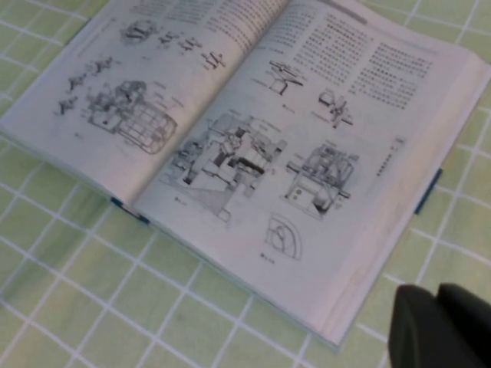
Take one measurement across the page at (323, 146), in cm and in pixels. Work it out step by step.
True size ~ 16.3 cm
Edges: (227, 84), (388, 189)
Size in pixels = sqrt((388 - 227)**2 + (189 - 84)**2) = 192 px
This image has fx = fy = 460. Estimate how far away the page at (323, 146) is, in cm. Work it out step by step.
Depth = focal length * true size / size in pixels = 460 * 16.3 / 192 = 39.1 cm
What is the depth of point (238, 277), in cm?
33.5
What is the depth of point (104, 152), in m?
0.393
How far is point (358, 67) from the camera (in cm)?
39.9
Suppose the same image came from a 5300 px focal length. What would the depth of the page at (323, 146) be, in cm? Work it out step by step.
Depth = focal length * true size / size in pixels = 5300 * 16.3 / 192 = 449.9 cm
